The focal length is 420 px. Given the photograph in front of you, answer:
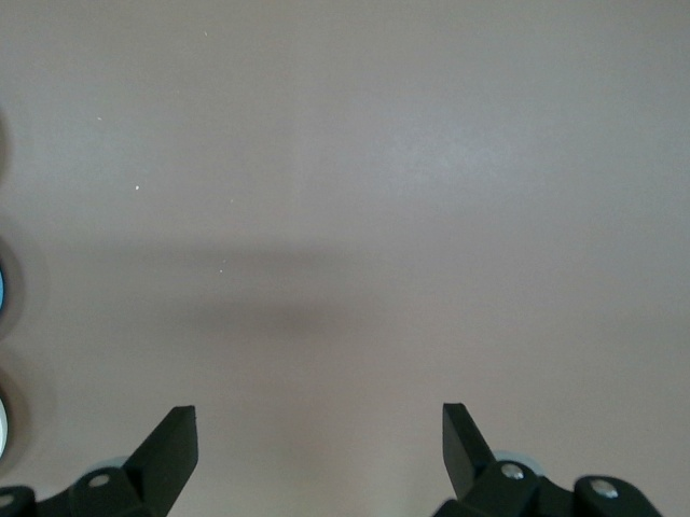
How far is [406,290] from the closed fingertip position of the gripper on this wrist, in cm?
41.4

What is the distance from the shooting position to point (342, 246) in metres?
0.56

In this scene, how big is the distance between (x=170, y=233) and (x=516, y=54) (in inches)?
19.85

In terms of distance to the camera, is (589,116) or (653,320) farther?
(653,320)

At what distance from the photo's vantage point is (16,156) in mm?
561

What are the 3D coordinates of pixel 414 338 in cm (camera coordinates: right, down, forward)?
(9.2, 10.9, 57.7)

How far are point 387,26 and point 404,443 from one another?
0.56 m

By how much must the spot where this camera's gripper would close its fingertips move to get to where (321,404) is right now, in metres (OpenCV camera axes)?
(-0.026, 0.148, 0.435)

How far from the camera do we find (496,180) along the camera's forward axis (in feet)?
1.76

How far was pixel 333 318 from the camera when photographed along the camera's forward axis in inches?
22.75

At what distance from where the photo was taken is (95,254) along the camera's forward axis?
1.898 ft

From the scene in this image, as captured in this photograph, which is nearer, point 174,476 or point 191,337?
point 174,476

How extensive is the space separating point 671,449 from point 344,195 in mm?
582

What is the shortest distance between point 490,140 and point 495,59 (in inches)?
3.85

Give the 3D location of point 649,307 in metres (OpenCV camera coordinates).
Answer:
(0.405, 0.064, 0.555)

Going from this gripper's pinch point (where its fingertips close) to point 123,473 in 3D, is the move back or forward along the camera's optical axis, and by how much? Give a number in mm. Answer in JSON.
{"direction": "back", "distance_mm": 59}

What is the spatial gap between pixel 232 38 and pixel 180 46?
0.07 meters

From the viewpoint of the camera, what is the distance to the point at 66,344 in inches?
23.70

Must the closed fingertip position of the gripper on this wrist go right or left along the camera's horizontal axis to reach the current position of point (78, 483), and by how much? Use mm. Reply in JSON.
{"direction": "left", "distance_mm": 57}

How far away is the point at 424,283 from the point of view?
1.851 feet

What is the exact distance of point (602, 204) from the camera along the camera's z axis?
536mm

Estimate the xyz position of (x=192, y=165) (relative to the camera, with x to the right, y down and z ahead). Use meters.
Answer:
(-0.206, -0.126, 0.553)

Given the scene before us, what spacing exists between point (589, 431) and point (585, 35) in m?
0.53

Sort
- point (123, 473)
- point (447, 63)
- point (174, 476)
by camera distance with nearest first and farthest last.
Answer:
point (123, 473), point (174, 476), point (447, 63)

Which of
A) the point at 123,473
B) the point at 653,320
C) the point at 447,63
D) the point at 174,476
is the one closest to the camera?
the point at 123,473

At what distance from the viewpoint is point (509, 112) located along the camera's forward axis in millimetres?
523

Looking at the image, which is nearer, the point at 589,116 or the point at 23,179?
the point at 589,116
